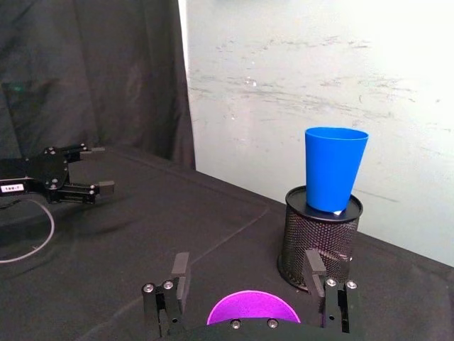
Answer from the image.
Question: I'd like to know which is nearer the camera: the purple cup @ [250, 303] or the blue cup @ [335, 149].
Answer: purple cup

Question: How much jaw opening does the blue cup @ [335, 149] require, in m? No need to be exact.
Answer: 0.05

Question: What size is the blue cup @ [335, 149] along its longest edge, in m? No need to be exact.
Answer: 0.10

